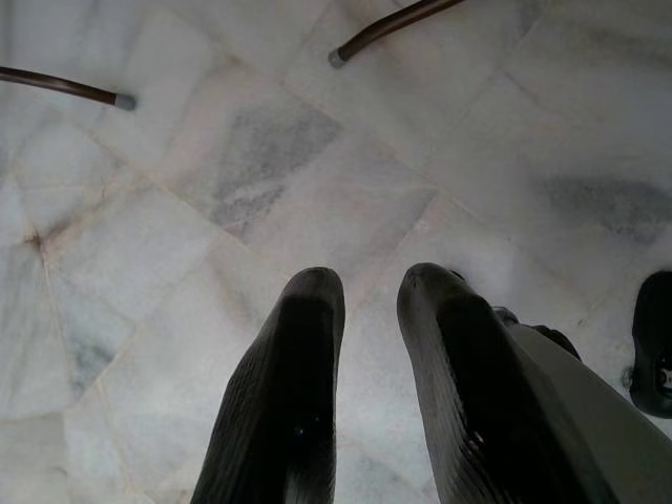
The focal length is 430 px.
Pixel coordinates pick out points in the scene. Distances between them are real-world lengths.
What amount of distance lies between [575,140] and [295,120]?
1.390ft

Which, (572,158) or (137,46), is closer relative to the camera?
(572,158)

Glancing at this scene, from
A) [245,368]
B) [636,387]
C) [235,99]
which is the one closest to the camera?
[245,368]

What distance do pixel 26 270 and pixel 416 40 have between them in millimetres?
807

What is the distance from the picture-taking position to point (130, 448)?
0.751 metres

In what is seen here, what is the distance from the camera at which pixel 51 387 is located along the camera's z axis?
30.88 inches

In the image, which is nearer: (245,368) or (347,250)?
(245,368)

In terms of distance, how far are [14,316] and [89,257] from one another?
0.199 m

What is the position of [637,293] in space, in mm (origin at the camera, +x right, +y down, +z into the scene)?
(417, 59, 593)

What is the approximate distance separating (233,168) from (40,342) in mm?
495

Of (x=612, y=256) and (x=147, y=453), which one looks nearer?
(x=612, y=256)

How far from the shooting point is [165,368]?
73.7 cm

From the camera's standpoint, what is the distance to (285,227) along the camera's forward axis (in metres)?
0.694

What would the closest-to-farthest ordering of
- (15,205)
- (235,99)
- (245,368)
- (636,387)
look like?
(245,368) → (636,387) → (235,99) → (15,205)

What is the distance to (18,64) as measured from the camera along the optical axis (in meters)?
0.840

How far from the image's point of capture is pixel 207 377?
72.1 centimetres

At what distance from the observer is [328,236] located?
0.679 metres

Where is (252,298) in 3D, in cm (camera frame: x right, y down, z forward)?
(-14.3, 7.8, 70.4)

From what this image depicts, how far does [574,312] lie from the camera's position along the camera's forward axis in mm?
606

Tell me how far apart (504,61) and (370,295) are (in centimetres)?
40.5

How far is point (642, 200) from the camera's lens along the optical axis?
59.7 centimetres

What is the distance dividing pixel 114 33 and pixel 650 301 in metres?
0.996

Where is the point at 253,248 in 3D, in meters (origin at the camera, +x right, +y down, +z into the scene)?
(-0.141, -0.005, 0.705)
